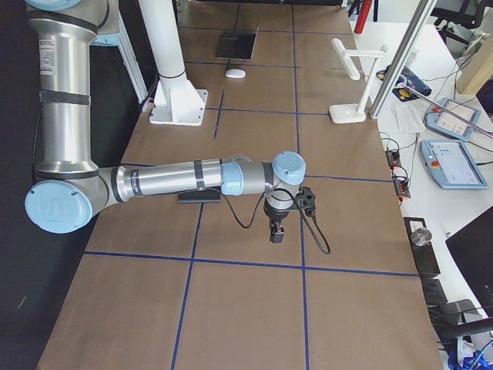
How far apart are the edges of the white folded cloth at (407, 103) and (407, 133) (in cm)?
21.9
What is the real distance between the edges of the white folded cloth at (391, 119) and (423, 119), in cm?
16.0
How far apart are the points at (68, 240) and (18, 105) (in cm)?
54.3
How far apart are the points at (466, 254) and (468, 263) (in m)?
0.027
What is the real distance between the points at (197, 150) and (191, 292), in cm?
62.8
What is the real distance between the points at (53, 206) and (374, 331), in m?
0.950
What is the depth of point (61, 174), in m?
0.560
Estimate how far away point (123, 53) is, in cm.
123.4
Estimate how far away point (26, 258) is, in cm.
88.0
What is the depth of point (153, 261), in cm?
102.0
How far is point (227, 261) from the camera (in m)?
1.019
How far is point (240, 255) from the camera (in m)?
1.031
